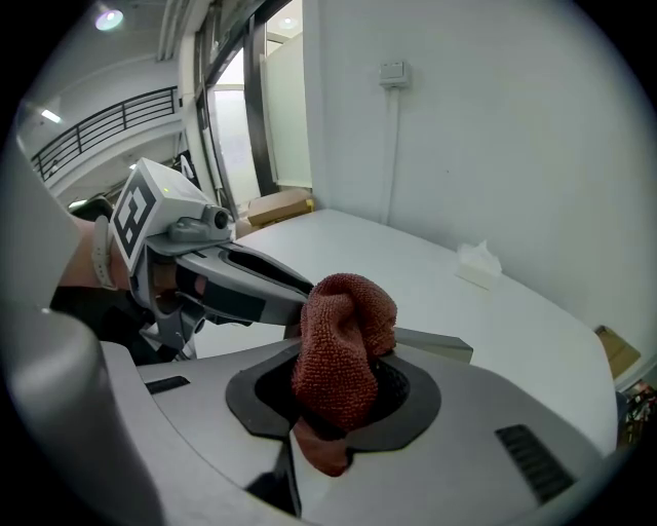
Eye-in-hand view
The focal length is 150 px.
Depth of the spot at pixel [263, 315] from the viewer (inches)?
4.0 inches
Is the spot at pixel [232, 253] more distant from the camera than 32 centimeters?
no
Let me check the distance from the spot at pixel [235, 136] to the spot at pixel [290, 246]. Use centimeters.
304.1 centimeters
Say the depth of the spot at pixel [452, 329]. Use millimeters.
213 millimeters
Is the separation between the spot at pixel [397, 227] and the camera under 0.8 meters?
yes
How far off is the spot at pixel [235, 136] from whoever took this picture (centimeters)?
198.7 centimeters
